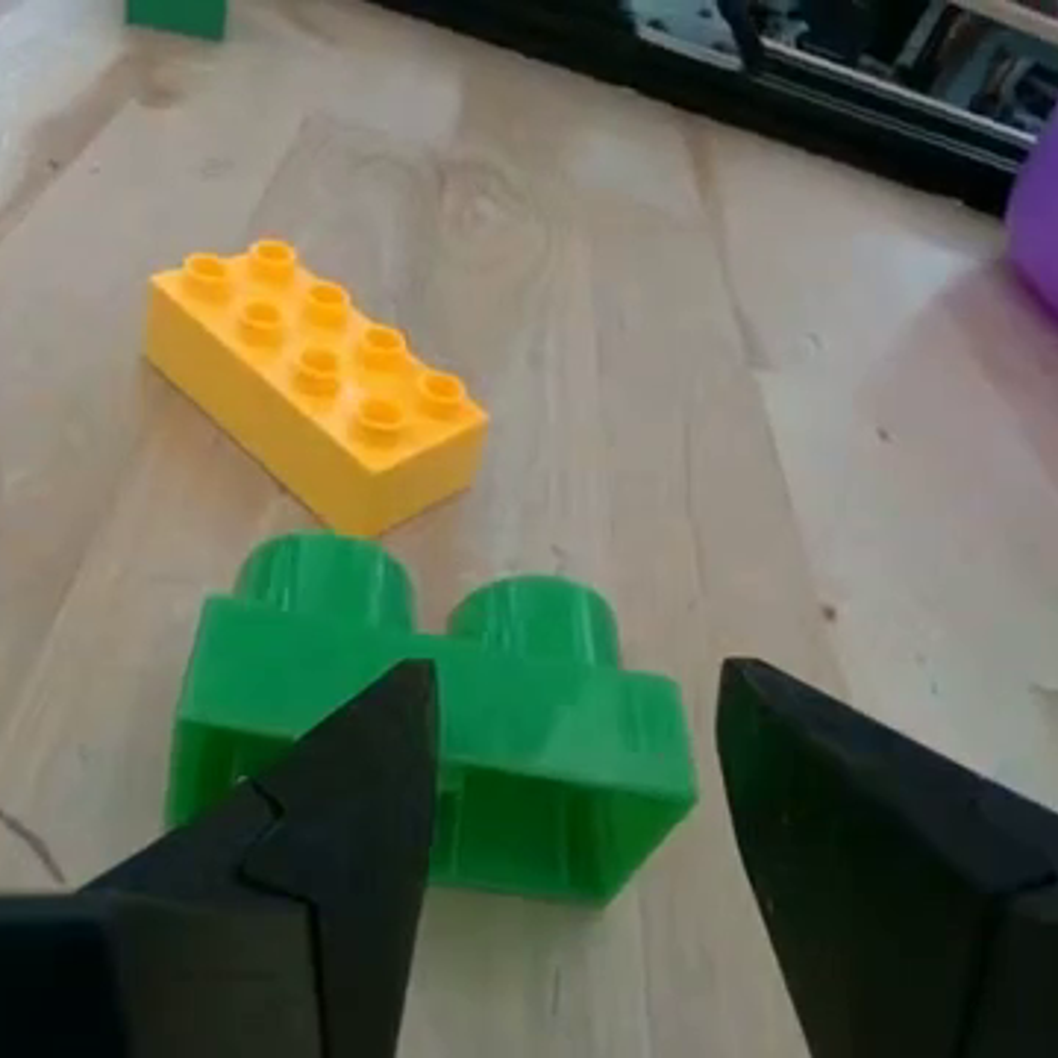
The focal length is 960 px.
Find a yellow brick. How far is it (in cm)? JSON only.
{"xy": [362, 424], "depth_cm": 16.2}
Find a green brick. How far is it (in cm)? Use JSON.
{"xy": [565, 777], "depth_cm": 11.5}
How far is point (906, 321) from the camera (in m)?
0.32
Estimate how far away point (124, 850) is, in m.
0.12
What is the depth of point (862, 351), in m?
0.29
